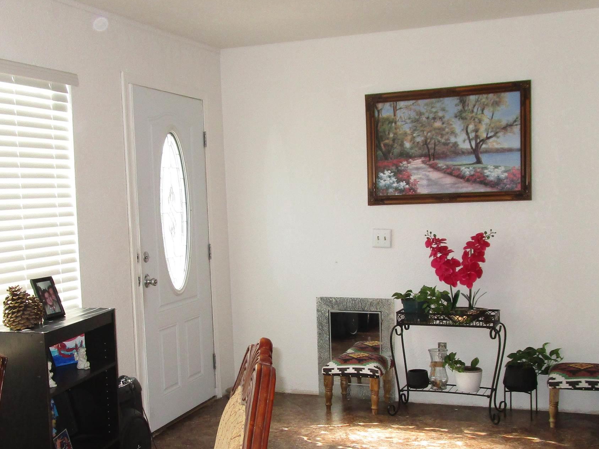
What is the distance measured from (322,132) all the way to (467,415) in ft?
7.16

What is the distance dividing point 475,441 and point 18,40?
3.29 metres

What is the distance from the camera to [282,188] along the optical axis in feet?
17.1

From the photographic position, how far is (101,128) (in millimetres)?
4004

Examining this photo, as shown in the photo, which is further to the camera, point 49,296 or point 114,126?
point 114,126

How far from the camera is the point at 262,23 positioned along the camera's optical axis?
15.0 feet

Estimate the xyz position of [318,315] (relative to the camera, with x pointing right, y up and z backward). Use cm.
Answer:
(14, -67, -515)

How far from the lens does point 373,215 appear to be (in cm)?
502

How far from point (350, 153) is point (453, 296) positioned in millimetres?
1222

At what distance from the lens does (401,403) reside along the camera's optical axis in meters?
4.87

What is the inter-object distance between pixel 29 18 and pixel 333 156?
90.7 inches

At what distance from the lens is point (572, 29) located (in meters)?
4.60

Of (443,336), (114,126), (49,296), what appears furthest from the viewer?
(443,336)

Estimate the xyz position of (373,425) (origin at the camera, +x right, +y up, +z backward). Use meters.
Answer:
(0.47, -1.29, -4.48)

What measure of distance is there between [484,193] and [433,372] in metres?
1.23

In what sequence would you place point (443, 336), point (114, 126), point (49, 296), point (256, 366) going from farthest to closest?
point (443, 336)
point (114, 126)
point (49, 296)
point (256, 366)

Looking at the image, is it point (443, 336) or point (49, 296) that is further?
point (443, 336)

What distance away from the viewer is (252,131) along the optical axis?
17.4 feet

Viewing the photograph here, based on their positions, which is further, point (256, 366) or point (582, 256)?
point (582, 256)

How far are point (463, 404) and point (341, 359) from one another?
0.90 metres

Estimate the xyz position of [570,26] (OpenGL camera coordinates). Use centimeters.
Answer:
(167, 121, -460)

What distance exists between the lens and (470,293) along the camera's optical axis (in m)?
4.68

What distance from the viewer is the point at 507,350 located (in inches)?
187
